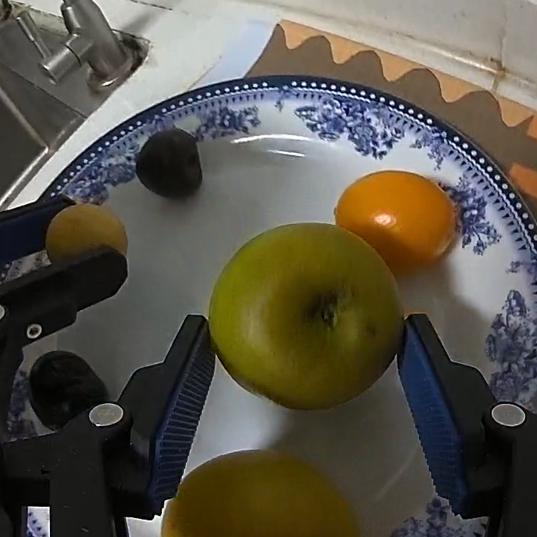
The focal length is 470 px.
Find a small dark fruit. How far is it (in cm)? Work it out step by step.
Location: (166, 166)
Endpoints: (160, 131), (174, 197)
Apparent span = √((174 - 160)² + (197 - 131)²) = 67 px
Actual span ≈ 2.6 cm
Depth = focal length × actual span / apparent span = 470 × 2.6 / 67 = 18.2 cm
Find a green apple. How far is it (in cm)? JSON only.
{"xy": [305, 305], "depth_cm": 9.6}
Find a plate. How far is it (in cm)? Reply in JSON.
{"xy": [284, 145], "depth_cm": 18.4}
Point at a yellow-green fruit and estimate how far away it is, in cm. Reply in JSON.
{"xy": [82, 227], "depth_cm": 14.2}
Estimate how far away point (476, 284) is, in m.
0.138
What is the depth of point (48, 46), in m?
0.233
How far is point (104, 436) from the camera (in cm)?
6.7
